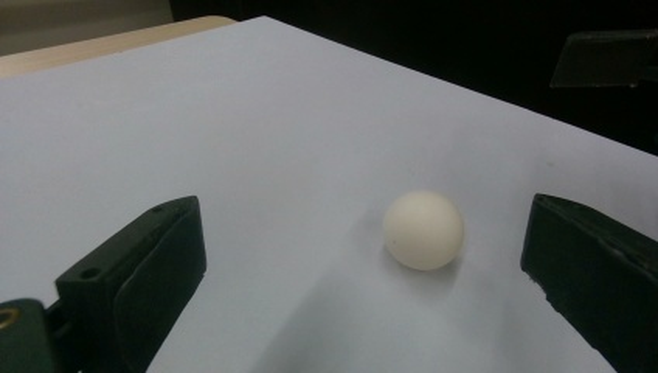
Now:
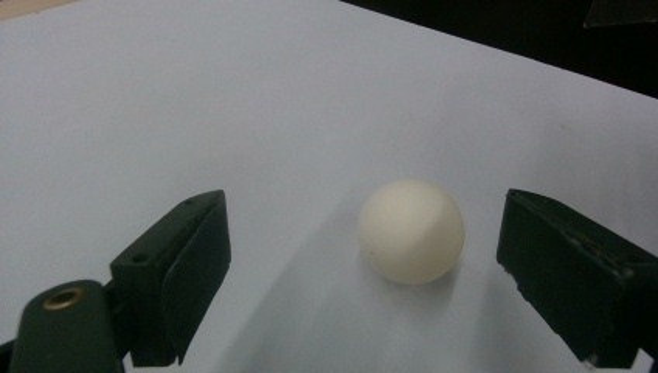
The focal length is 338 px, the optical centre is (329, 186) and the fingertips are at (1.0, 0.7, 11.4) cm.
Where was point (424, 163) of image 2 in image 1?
[434, 185]
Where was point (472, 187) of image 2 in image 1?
[474, 203]
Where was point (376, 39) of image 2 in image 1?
[390, 85]
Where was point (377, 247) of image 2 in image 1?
[399, 237]
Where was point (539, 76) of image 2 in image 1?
[531, 122]
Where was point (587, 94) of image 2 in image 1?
[572, 138]
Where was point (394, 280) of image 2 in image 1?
[410, 265]
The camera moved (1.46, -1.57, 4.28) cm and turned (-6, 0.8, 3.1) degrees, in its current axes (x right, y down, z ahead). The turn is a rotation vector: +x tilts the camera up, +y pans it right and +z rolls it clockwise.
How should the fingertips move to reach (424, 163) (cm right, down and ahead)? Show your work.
Same point in image 1: (434, 185)
Lens distortion: small
Corrected for the turn = (434, 185) rotated by (6, -0.8, -3.1) degrees = (428, 144)
Disparity in y = 144 - 163 = -19 px
Pixels from centre = 144 - 186 = -42 px
Depth = (focal length × move down - pixels from centre × move ahead) / disparity = (338 × (-1.57) - (-42) × 4.28) / (-19) = (-530.66 - (-179.76)) / (-19) = -350.9 / (-19) = 18.5 cm
Right of the camera = (x - centre x) × depth / focal length = (424 - 329) × 18.5 / 338 = 5.2 cm
Down from the camera = (y - centre y) × depth / focal length = (163 - 186) × 18.5 / 338 = -1.3 cm
Offset = (right, down, depth) - fingertips = (5.2, -1.3, 18.5) - (1.0, 0.7, 11.4) = (4.2, -2.0, 7.1) cm
Would closing now pinch that exact spot? no
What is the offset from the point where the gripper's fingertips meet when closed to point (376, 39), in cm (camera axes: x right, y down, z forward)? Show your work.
Same point in image 1: (390, 85)
Lens distortion: small
Corrected for the turn = (390, 85) rotated by (6, -0.8, -3.1) degrees = (381, 42)
Disparity in x = 381 - 376 = 5 px, too small to triangulate
Depth by eye ≈ 27.8 cm
Right of the camera = (x - centre x) × depth / focal length = (376 - 329) × 27.8 / 338 = 3.9 cm
Down from the camera = (y - centre y) × depth / focal length = (39 - 186) × 27.8 / 338 = -12.1 cm
Offset = (right, down, depth) - fingertips = (3.9, -12.1, 27.8) - (1.0, 0.7, 11.4) = (2.9, -12.8, 16.4) cm
Would closing now pinch that exact spot? no
